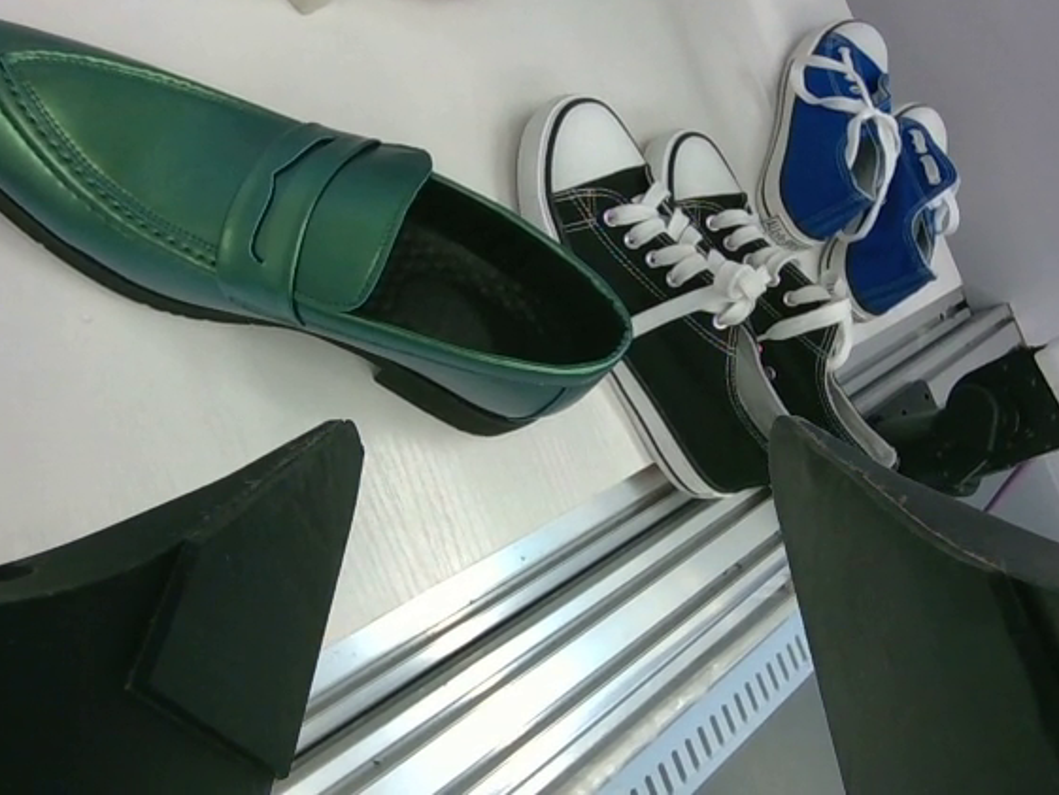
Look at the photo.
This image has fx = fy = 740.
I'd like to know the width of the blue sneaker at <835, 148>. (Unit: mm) Around 92 mm across.
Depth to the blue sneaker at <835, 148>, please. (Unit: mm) 526 mm.
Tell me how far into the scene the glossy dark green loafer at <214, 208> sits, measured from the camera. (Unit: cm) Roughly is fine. 27 cm, roughly.
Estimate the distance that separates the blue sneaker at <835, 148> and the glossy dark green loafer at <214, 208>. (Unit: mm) Best guess: 423 mm.
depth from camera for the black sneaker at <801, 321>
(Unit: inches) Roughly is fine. Approximately 17 in.
